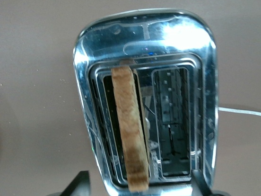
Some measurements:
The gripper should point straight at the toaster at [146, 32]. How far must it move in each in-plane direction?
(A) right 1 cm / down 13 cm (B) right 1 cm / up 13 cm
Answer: B
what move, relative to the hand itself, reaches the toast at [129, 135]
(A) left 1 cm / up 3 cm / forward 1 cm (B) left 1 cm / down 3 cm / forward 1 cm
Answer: A
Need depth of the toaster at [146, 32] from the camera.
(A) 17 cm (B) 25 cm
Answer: A
